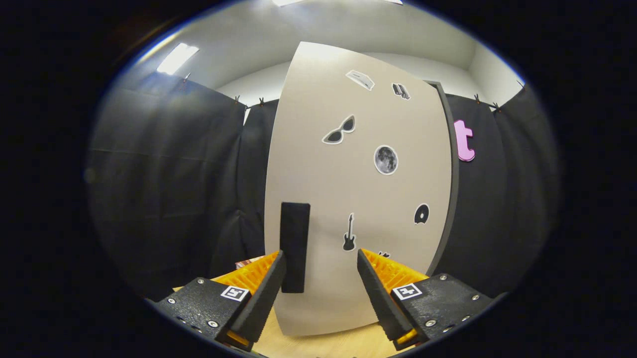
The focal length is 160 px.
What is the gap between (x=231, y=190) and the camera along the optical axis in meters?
1.00

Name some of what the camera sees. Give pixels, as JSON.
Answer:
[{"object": "small guitar", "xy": [348, 236]}, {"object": "black upright handle", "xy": [294, 247]}, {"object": "ceiling light", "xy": [177, 58]}, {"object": "shoe cabinet door", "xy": [358, 189]}, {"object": "light wooden floor", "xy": [318, 343]}, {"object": "moon", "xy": [385, 159]}]

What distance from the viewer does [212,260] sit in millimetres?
821

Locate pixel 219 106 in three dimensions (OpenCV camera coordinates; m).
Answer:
(-0.709, -0.627, 0.826)

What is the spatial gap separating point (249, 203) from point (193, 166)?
1.543 feet

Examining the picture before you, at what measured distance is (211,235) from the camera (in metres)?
0.84

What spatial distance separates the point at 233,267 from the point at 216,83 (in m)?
2.86

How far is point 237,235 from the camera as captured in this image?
96.2 centimetres

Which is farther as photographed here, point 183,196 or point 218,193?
point 218,193

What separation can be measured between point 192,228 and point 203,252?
21.9 cm

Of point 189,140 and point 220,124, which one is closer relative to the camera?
point 189,140

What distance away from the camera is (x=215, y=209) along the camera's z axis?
88.2 cm

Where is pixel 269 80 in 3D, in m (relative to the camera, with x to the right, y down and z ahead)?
(-0.581, -1.318, 1.352)

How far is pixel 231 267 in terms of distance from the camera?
88.1 centimetres

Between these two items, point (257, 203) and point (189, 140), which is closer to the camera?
point (189, 140)

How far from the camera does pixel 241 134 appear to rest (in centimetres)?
108.5

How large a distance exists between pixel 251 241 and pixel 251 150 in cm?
73.1

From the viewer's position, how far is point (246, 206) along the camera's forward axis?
1.01 metres
